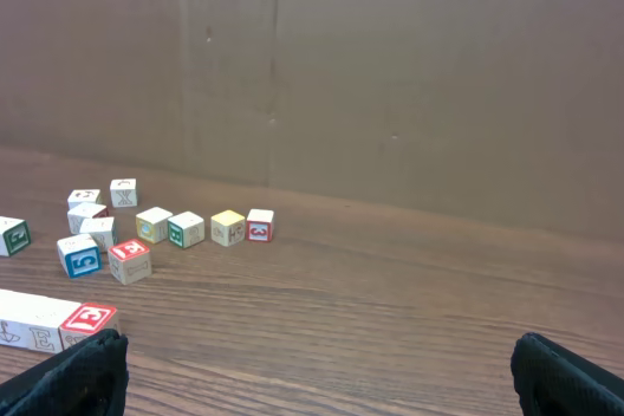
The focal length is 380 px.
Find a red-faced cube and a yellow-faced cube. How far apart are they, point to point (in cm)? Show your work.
Red-faced cube: pixel (260, 216), depth ≈ 47.8 cm
Yellow-faced cube: pixel (229, 226), depth ≈ 45.5 cm
Difference in the image plane ≈ 3.4 cm
Depth difference = 47.8 - 45.5 = 2.3 cm
Distance = sqrt(difference in the image plane^2 + depth difference^2) = sqrt(3.4^2 + 2.3^2) = 4.1 cm
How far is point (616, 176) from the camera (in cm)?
55.6
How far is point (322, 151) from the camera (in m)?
0.604
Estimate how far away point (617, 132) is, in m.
0.530
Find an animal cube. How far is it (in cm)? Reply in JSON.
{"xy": [4, 236], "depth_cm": 39.1}
